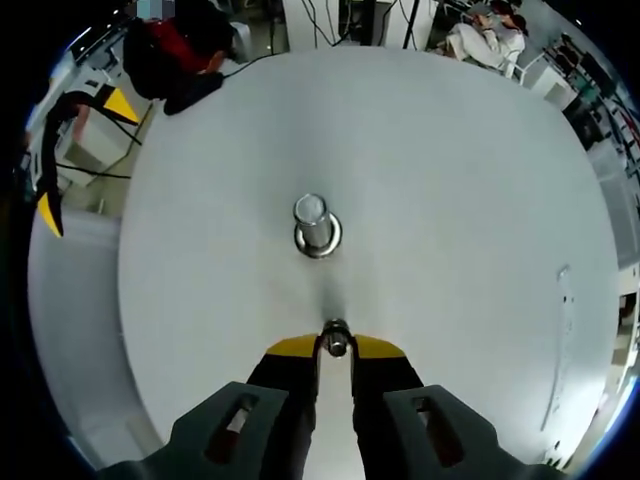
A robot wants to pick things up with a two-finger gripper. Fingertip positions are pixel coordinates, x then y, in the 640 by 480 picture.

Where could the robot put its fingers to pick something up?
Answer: [[273, 237], [359, 221]]

